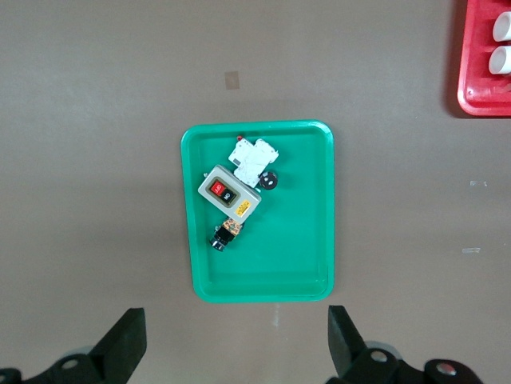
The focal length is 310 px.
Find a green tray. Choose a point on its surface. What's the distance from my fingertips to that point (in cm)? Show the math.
Where the fingertips would meet: pixel (238, 312), depth ≈ 16.4 cm
Green tray: pixel (279, 260), depth ≈ 59.6 cm
Ahead = object depth − fingertip depth = 59.6 − 16.4 = 43.2 cm
Right of the fingertips ≈ 5.2 cm
Down from the fingertips ≈ 6.2 cm
Distance = √(ahead² + right² + down²) = √(43.2² + 5.2² + 6.2²) = 44.0 cm
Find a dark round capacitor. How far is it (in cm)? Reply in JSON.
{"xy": [268, 182], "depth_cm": 51.8}
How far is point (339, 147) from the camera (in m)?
0.552
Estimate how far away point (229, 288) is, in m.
0.602
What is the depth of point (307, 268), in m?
0.595
